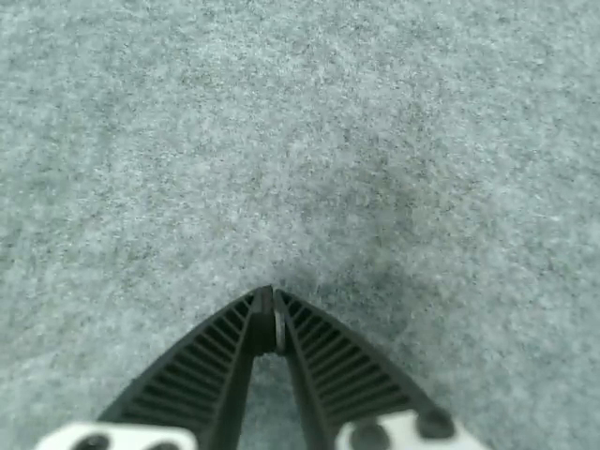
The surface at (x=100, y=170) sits 16.1 cm from the camera.
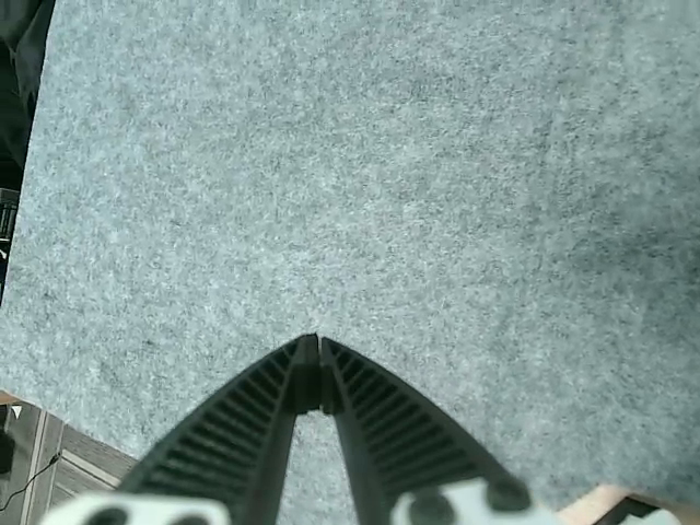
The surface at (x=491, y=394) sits 23.4 cm from the camera.
